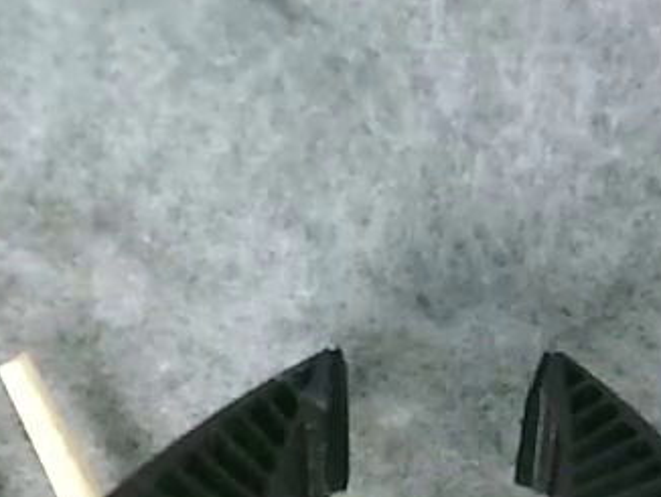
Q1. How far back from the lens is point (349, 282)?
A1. 5 in

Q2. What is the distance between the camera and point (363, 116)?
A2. 5 in

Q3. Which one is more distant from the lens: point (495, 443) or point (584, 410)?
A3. Point (495, 443)

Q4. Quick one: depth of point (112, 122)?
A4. 5 in

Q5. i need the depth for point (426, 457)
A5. 5 in

